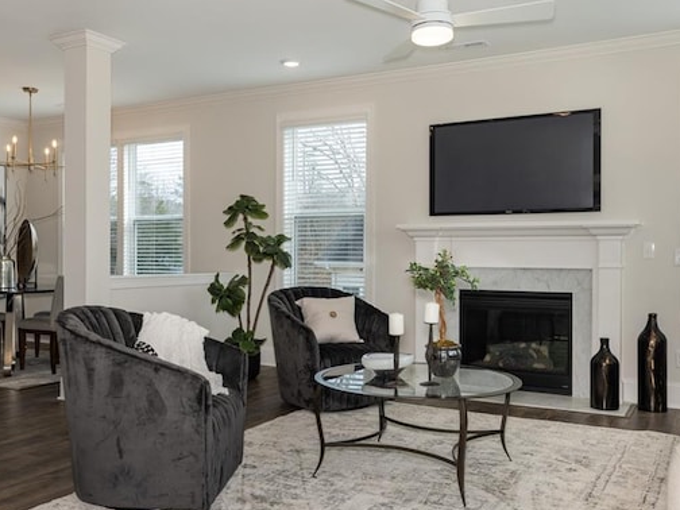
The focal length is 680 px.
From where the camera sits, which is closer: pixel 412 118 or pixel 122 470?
pixel 122 470

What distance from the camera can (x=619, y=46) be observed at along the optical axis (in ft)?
17.1

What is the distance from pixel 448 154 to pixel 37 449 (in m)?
3.85

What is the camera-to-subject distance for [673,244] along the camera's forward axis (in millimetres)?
5074

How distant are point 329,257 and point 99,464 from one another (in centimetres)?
378

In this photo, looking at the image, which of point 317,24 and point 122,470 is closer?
point 122,470

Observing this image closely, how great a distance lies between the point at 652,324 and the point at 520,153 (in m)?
1.63

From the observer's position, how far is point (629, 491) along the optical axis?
3.26 meters

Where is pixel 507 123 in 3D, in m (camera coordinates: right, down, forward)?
(1.35, -1.06, 5.58)

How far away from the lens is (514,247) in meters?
5.53

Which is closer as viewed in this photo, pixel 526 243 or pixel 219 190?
pixel 526 243

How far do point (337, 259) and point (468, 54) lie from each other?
2.13 metres

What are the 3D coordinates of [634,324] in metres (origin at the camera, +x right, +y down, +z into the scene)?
(2.20, 0.52, 5.21)

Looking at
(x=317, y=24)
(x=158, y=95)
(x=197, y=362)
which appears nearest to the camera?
(x=197, y=362)

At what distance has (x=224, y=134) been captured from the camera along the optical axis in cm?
691

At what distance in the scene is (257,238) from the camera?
6002 mm

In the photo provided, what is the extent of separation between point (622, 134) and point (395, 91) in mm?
1902

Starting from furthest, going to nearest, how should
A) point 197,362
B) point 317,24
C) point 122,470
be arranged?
1. point 317,24
2. point 197,362
3. point 122,470

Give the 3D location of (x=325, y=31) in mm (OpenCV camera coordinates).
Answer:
(-103, -1594, 4899)

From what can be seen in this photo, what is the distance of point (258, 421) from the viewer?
14.9 feet

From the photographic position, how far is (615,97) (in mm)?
5255

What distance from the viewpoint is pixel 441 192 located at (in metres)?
5.85

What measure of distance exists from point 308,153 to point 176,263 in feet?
6.39
